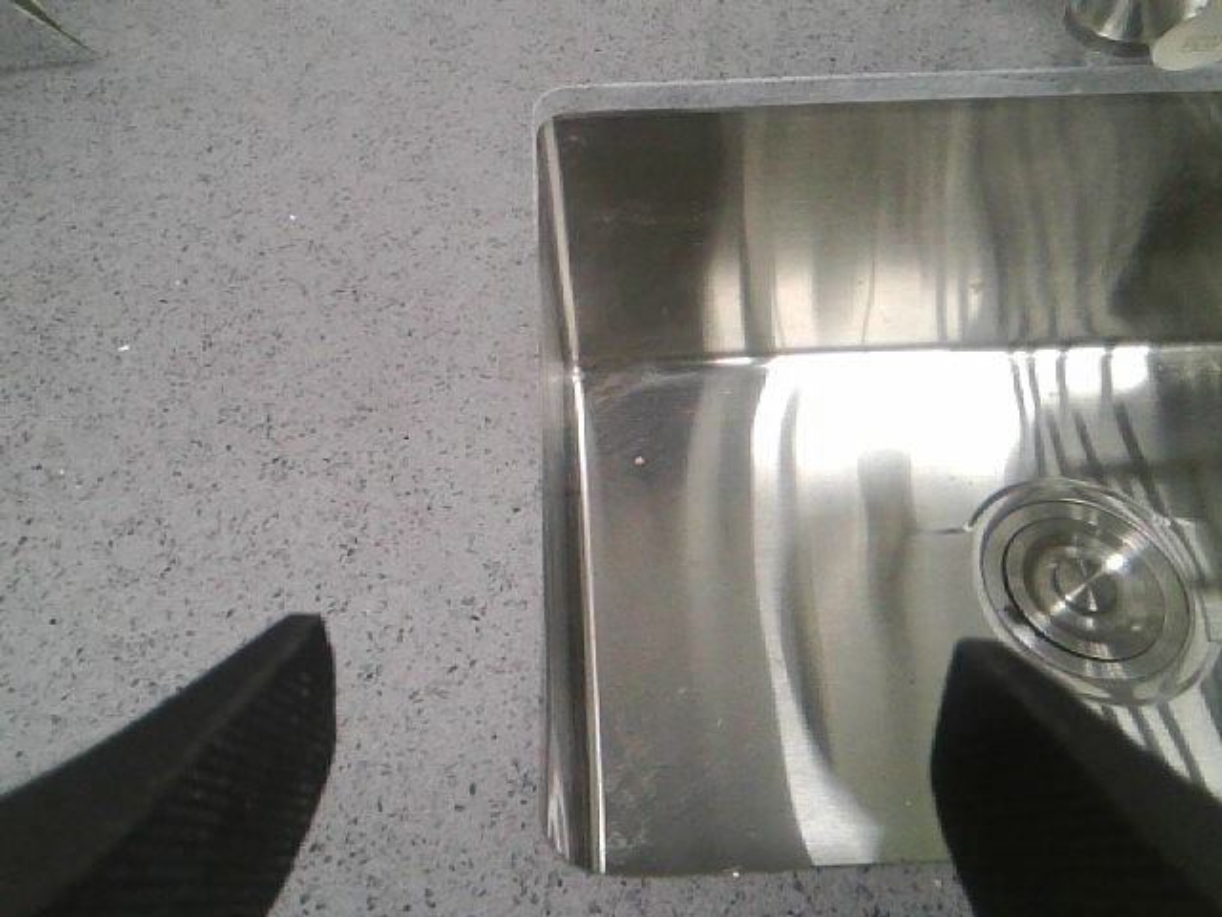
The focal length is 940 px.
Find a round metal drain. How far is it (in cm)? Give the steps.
Position in the image: (1083, 587)
Edge pixels: (982, 591), (1190, 591)
Apparent span = 1190 - 982 = 208 px
Physical span ≈ 11.3 cm
Depth = focal length * physical span / apparent span = 940 * 11.3 / 208 = 51.1 cm
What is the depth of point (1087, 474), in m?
0.555
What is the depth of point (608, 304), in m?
0.556
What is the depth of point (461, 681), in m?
0.281
